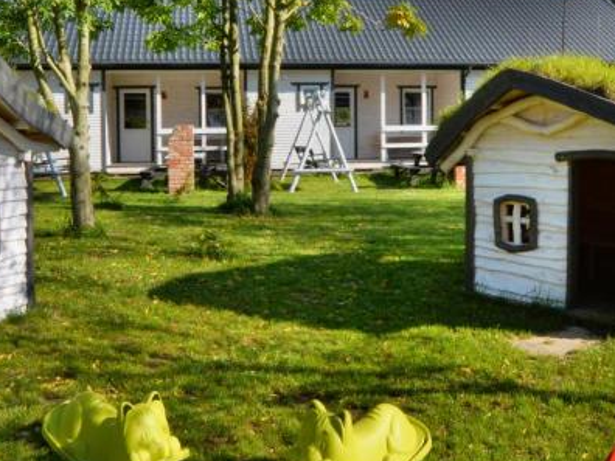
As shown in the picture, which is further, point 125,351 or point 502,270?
point 502,270

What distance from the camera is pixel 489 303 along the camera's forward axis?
916cm

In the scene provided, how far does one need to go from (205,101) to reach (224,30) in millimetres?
7762

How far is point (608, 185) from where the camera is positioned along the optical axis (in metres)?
9.79

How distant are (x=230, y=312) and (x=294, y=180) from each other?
11949mm

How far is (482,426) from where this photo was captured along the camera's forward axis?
595 centimetres

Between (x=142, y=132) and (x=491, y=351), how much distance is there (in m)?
18.6

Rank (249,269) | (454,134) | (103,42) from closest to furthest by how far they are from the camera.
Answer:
(454,134) → (249,269) → (103,42)

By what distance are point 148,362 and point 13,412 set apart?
1.44 m

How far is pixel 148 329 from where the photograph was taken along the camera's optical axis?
27.2 feet

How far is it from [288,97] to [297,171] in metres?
3.66

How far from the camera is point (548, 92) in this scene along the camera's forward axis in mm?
7837

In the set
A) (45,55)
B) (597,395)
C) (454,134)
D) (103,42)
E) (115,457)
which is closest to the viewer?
(115,457)

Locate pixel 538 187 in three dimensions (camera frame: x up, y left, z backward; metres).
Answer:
(0.51, -2.52, -8.57)

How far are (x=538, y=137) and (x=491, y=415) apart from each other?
3.54 m

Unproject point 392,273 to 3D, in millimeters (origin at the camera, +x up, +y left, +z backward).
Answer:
(-557, -1145, -10765)

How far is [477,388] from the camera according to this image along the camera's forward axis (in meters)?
6.65

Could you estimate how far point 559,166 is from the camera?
8.32 metres

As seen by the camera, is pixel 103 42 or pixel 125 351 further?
pixel 103 42

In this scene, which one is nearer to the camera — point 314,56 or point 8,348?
point 8,348

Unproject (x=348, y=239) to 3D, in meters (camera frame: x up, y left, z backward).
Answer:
(-0.12, -0.69, -13.44)

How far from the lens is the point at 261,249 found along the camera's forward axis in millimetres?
12596

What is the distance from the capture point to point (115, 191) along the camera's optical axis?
19.9m
